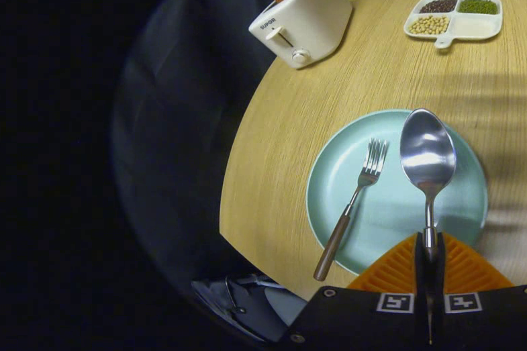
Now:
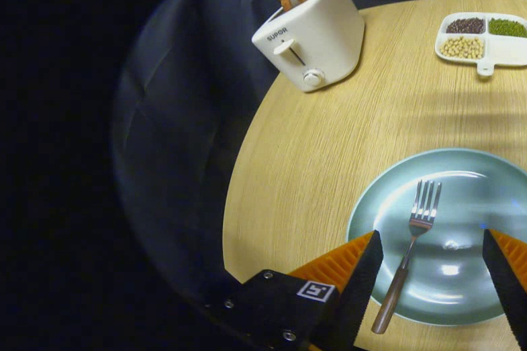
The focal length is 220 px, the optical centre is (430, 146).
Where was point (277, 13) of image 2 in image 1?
[271, 5]
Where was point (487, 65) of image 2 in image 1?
[445, 39]
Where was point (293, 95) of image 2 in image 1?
[287, 72]
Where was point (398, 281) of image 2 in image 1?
[340, 227]
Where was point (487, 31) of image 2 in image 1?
[455, 10]
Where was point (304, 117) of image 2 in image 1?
[293, 90]
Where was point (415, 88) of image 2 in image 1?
[383, 62]
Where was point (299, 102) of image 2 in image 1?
[290, 78]
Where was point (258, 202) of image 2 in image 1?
[251, 165]
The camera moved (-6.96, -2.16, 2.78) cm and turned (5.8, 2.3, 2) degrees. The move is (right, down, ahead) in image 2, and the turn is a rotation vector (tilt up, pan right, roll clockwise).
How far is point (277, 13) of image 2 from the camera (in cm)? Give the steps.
Match in image 1: (271, 5)
Lens distortion: too large to triangulate
Estimated depth ≈ 24.0 cm
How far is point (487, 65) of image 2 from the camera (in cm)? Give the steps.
Match in image 1: (445, 39)
Lens distortion: too large to triangulate
Estimated depth ≈ 26.7 cm
